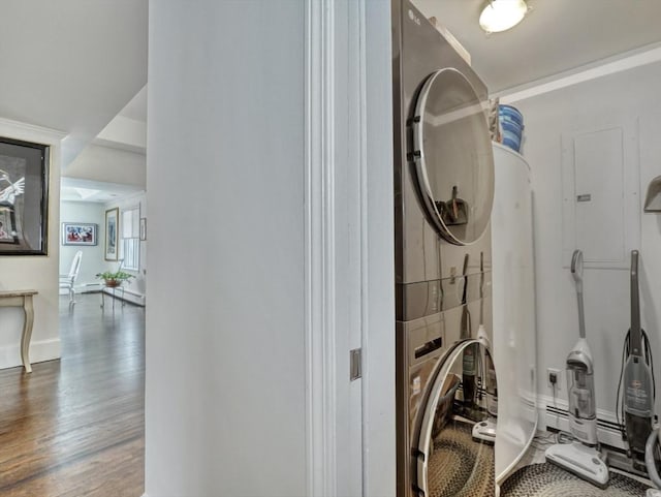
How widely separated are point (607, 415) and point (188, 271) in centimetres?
250

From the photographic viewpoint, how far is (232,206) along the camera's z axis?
84 cm

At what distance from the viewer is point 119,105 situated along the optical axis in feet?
9.07

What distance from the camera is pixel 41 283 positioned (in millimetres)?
3301

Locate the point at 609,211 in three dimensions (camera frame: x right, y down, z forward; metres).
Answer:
(1.68, -0.22, 2.07)

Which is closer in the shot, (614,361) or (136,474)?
(136,474)

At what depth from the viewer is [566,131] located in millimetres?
2230

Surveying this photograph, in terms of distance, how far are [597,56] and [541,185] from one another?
0.79 m

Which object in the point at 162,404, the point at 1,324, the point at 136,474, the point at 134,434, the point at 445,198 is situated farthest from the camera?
the point at 1,324

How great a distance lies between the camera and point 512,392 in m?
1.58

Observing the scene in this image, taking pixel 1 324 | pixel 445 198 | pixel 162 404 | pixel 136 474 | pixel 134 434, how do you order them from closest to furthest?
pixel 445 198 < pixel 162 404 < pixel 136 474 < pixel 134 434 < pixel 1 324

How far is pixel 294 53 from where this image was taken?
68 centimetres

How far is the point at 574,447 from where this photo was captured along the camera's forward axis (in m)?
1.88

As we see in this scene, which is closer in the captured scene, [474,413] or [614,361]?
[474,413]

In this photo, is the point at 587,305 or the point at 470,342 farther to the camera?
the point at 587,305

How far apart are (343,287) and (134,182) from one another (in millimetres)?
5542

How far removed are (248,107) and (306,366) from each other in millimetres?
582

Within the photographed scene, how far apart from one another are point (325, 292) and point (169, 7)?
115 centimetres

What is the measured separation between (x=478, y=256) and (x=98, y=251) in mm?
9934

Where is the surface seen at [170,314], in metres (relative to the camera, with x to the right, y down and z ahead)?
(-0.51, 0.21, 1.11)

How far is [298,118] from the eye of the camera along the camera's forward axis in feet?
2.15

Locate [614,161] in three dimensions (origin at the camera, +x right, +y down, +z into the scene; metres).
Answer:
(1.69, -0.52, 2.06)

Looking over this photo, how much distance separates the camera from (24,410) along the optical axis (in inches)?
90.3
